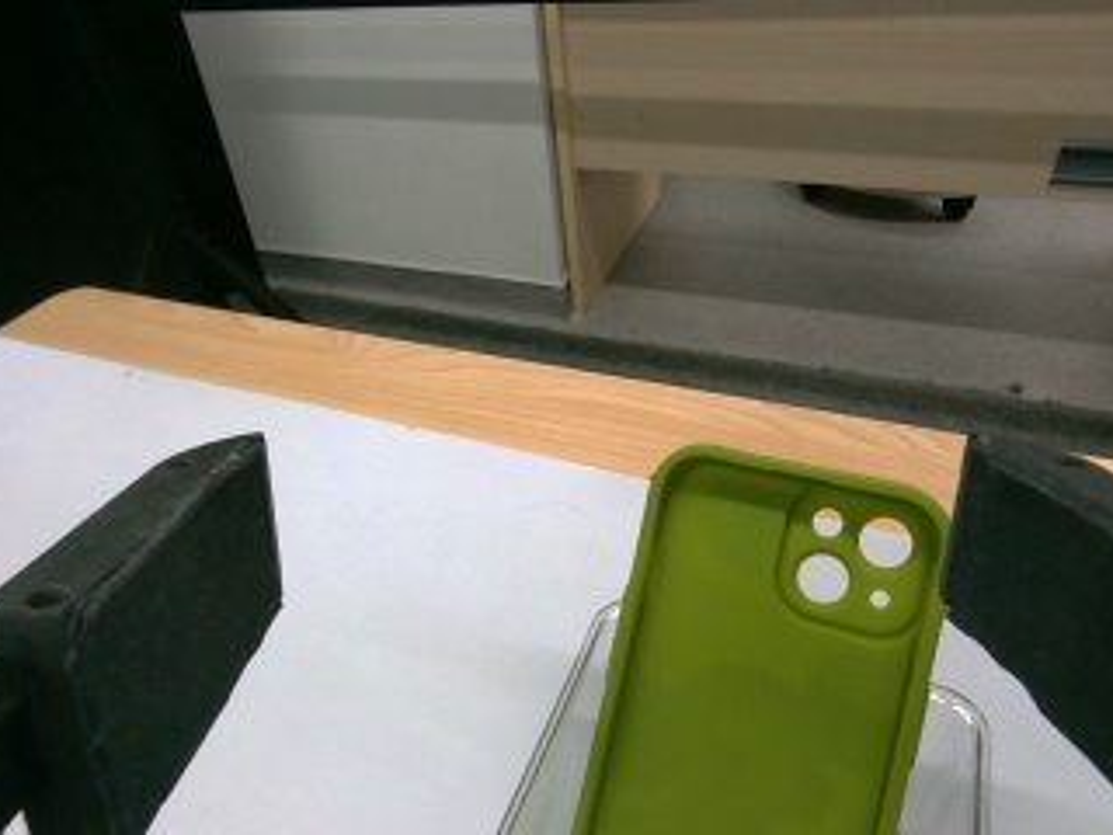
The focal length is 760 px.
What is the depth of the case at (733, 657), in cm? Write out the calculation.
True size: about 7.6 cm
Edge pixels: (617, 633), (927, 697)
Size in the image = sqrt((927 - 617)^2 + (697 - 633)^2) = 317 px
Distance from the camera = focal length * true size / size in the image = 760 * 7.6 / 317 = 18.2 cm
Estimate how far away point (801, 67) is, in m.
1.16
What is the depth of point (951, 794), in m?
0.23
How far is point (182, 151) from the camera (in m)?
1.42
